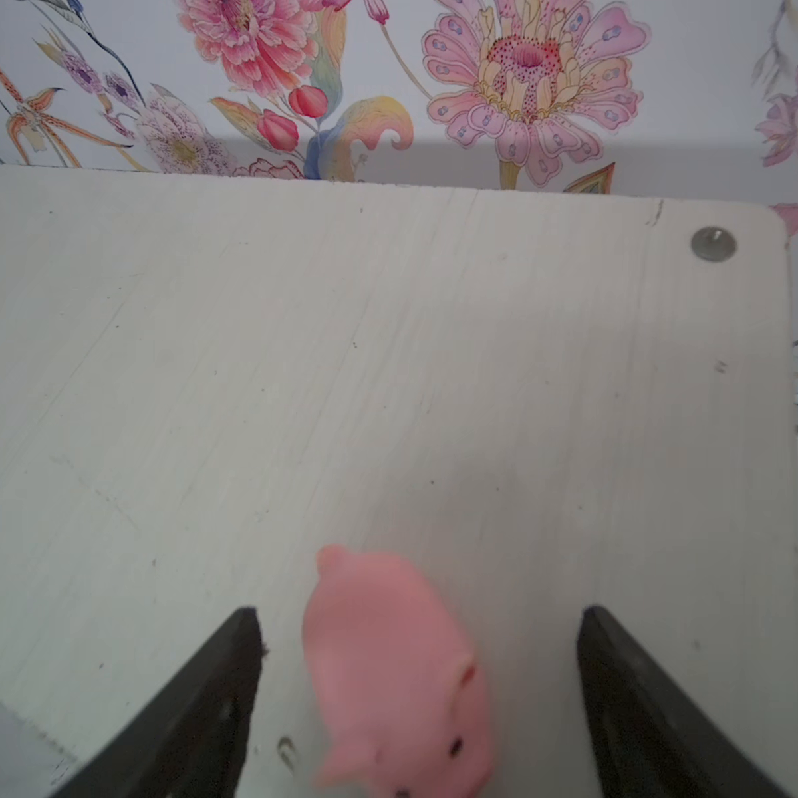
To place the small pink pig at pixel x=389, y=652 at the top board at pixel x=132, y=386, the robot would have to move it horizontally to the left in the image.
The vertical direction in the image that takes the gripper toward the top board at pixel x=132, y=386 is up.
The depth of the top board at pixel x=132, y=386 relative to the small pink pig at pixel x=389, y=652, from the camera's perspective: farther.
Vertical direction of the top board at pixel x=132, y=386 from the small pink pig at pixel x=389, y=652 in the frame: up
